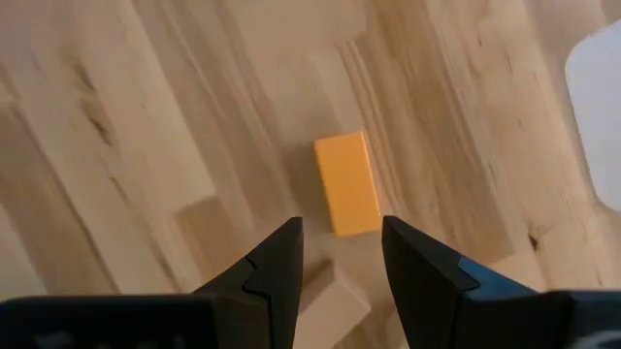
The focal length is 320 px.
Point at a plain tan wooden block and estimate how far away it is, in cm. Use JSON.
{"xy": [335, 306], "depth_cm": 18.2}
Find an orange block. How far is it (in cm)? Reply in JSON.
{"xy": [342, 149], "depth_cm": 18.7}
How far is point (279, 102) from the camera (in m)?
0.20
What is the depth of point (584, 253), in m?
0.21
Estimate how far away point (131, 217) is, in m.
0.20
